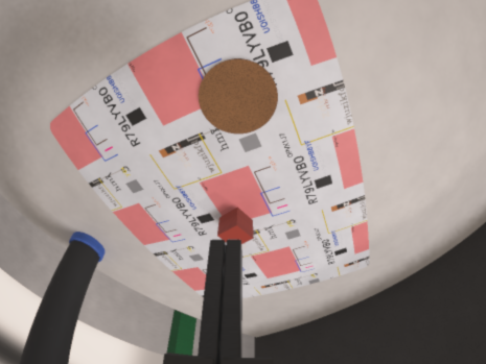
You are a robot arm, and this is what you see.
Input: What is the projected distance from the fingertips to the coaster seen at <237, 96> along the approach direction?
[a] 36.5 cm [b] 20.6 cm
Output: [b]
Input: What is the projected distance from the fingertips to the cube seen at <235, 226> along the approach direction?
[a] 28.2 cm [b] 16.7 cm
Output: [b]
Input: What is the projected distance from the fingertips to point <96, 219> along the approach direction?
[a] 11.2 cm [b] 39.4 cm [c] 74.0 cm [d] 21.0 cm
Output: [d]
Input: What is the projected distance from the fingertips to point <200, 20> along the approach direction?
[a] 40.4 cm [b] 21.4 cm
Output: [b]
